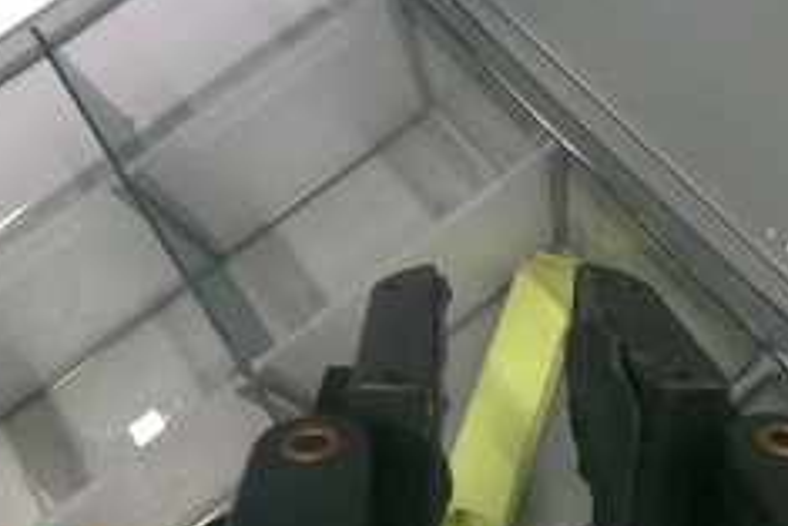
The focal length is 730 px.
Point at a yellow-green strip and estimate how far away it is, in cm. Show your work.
Pixel: (504, 447)
Edge pixels: (468, 408), (541, 432)
Size in the image = √((541 - 468)² + (432 - 408)²) = 77 px
True size ≈ 1.4 cm
Depth = focal length × true size / size in the image = 730 × 1.4 / 77 = 13.3 cm
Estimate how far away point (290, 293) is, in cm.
16.6
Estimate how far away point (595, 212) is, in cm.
13.4
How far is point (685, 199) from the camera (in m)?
0.154
